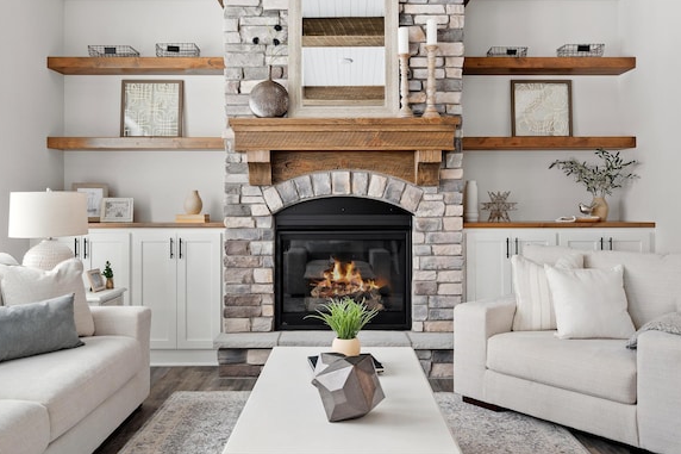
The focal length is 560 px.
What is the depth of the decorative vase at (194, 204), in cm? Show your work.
Edge pixels: (193, 189), (193, 215)
Physical span ≈ 19.4 cm
Span in the image = 215 − 189 = 26 px
Depth = focal length × physical span ÷ span in the image = 560 × 19.4 ÷ 26 = 417.8 cm
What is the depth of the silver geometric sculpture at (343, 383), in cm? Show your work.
Edge pixels: (312, 384), (381, 384)
Physical span ≈ 23.7 cm
Span in the image = 381 − 312 = 69 px
Depth = focal length × physical span ÷ span in the image = 560 × 23.7 ÷ 69 = 192.3 cm
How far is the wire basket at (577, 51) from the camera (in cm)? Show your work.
Edge pixels: (556, 50), (604, 49)
Physical span ≈ 38.5 cm
Span in the image = √((604 − 556)² + (50 − 49)²) = 48 px
Depth = focal length × physical span ÷ span in the image = 560 × 38.5 ÷ 48 = 449.2 cm
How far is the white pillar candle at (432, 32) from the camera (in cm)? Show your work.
Edge pixels: (431, 18), (431, 45)
Physical span ≈ 18.0 cm
Span in the image = 45 − 18 = 27 px
Depth = focal length × physical span ÷ span in the image = 560 × 18.0 ÷ 27 = 373.3 cm
